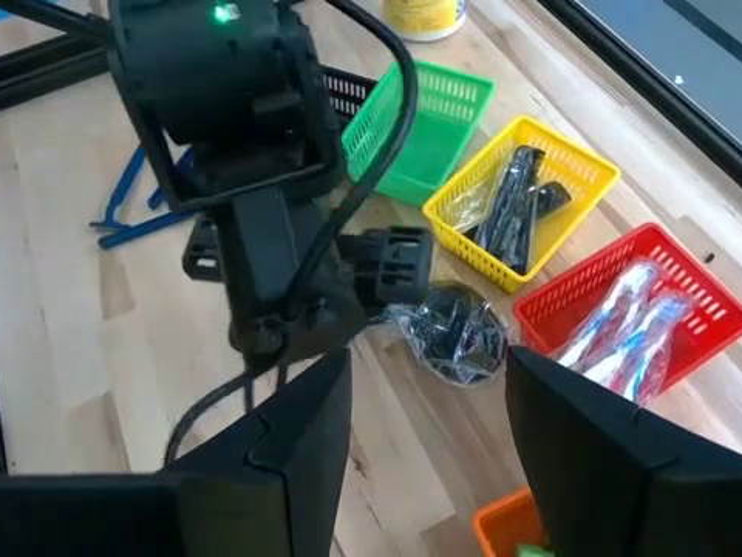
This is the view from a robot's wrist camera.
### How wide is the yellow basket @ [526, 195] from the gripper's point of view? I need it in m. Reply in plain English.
About 0.153 m.

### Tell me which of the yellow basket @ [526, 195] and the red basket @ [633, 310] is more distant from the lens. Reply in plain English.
The yellow basket is further.

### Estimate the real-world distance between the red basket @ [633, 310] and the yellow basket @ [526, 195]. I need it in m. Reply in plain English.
roughly 0.147 m

